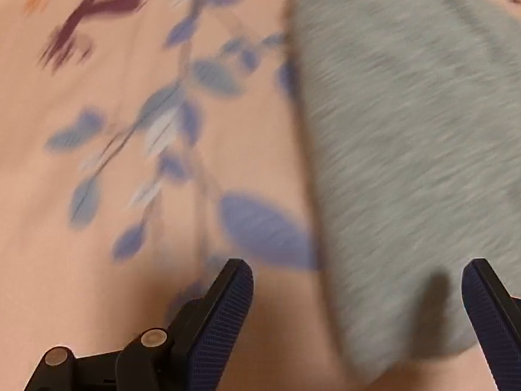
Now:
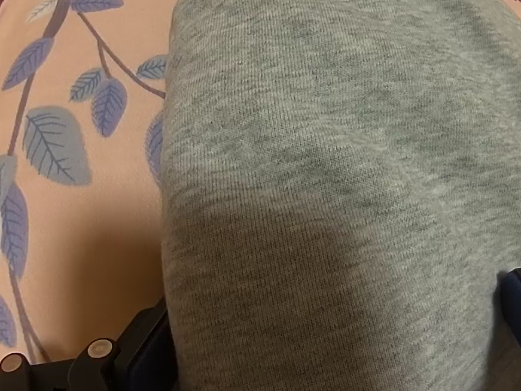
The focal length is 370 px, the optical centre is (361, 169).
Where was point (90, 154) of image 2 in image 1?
[245, 80]
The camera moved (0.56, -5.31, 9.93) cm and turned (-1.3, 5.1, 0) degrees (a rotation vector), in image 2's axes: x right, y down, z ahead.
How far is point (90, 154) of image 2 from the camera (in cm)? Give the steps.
In image 1: (245, 80)
Lens distortion: too large to triangulate
Depth ≈ 10.3 cm
